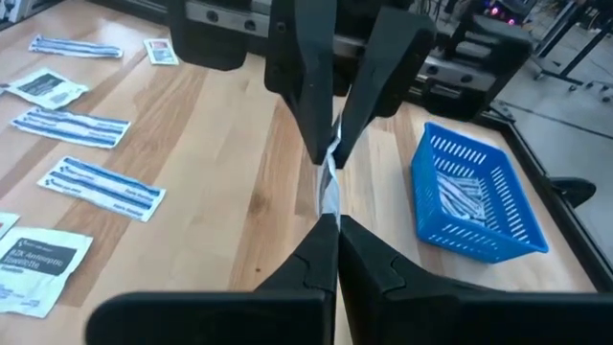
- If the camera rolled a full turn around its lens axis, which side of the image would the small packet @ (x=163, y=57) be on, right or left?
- left
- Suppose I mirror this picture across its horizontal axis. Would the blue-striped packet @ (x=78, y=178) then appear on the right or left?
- left
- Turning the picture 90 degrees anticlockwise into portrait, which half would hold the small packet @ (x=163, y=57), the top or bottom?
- bottom
